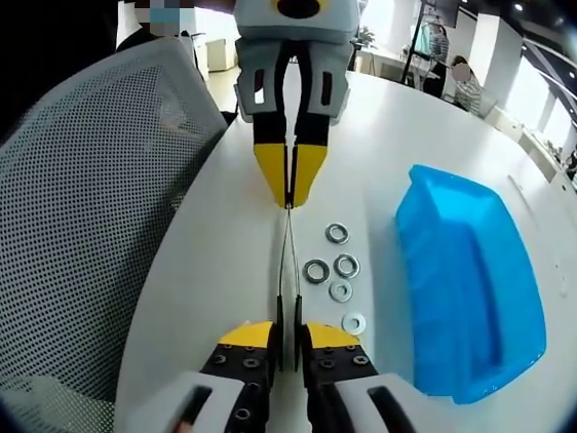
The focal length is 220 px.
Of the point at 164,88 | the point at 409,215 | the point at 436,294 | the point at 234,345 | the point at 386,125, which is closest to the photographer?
the point at 234,345

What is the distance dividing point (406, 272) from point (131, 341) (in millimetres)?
206

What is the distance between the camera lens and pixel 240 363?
0.06 m

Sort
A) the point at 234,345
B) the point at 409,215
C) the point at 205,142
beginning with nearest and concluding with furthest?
1. the point at 234,345
2. the point at 409,215
3. the point at 205,142

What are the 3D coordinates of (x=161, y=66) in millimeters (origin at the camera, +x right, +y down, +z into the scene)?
(-144, -173, 171)

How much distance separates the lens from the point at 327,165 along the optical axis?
0.22 m

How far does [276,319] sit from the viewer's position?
0.402ft

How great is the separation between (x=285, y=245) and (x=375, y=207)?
92 mm

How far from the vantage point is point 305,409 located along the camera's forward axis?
8.6 cm

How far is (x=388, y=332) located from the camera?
11.7 cm

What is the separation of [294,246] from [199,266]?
0.231 feet

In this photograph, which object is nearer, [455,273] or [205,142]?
[455,273]

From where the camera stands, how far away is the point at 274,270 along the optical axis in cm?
14.5

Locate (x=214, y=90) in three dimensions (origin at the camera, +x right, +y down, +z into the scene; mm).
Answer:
(-1018, -1729, 2490)

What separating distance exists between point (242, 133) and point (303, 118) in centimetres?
15.0

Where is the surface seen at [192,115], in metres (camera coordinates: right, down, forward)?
(-0.116, -0.124, 0.225)

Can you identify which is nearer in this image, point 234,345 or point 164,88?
point 234,345

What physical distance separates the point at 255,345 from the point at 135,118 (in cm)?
21.7

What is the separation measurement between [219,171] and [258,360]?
0.599 feet

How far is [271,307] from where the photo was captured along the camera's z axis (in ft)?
0.42

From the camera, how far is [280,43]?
11.4 centimetres

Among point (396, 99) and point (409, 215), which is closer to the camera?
point (409, 215)

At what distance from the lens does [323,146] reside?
137mm
